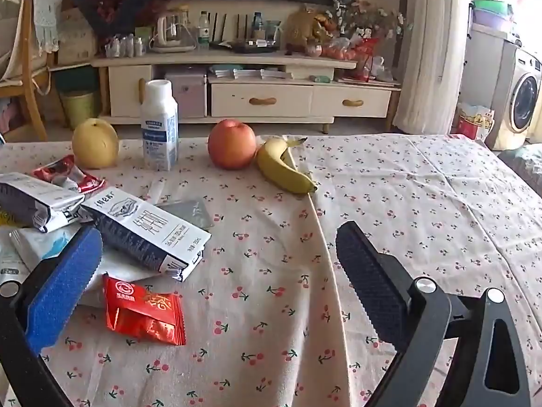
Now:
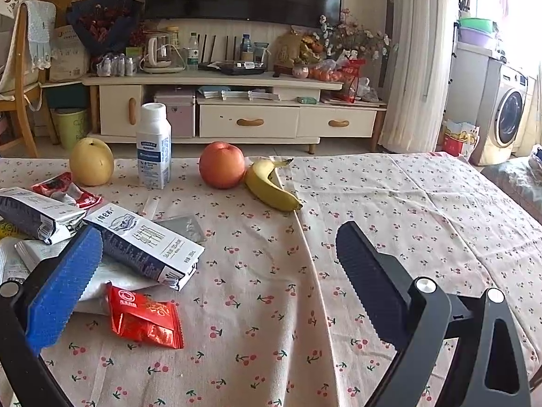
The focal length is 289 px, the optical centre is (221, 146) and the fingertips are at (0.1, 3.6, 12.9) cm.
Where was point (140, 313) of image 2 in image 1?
[139, 308]
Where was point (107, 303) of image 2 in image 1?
[104, 297]
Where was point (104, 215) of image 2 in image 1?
[104, 200]
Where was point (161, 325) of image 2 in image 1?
[162, 320]
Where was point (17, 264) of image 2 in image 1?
[11, 254]
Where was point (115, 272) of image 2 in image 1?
[113, 262]
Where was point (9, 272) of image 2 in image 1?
[2, 263]
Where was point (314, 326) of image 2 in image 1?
[328, 322]
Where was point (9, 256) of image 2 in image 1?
[4, 245]
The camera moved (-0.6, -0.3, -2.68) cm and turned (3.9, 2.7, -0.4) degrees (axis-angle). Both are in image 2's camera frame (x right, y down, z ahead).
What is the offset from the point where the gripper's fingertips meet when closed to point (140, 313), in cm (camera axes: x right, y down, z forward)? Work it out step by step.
In image 1: (139, 308)
Lens distortion: too large to triangulate
Depth ≈ 20.8 cm
Right of the camera ≈ -6.9 cm
Down from the camera ≈ 14.2 cm
From the fingertips = (right, down, depth) − fingertips = (-6.9, 14.2, 20.8) − (0.1, 3.6, 12.9) = (-7.0, 10.6, 7.9) cm
Is that point where the fingertips would close? no
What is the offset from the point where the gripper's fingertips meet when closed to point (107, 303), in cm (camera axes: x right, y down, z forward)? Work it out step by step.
In image 1: (104, 297)
Lens distortion: large, but it has little effect on this depth
Without the rotation = (104, 297) rotated by (-3.9, -2.7, 0.4) degrees = (82, 326)
Shift in x = 82 − 107 = -25 px
Pixels from centre = 82 − 221 = -139 px
Depth = (focal length × move right − pixels from centre × move ahead) / shift = (289 × (-0.6) − (-139) × (-2.68)) / (-25) = (-173.4 − 372.52) / (-25) = -545.92 / (-25) = 21.8 cm
Right of the camera ≈ -10.3 cm
Down from the camera ≈ 14.3 cm
From the fingertips = (right, down, depth) − fingertips = (-10.3, 14.3, 21.8) − (0.1, 3.6, 12.9) = (-10.4, 10.7, 8.9) cm
Is that point where the fingertips would close? no
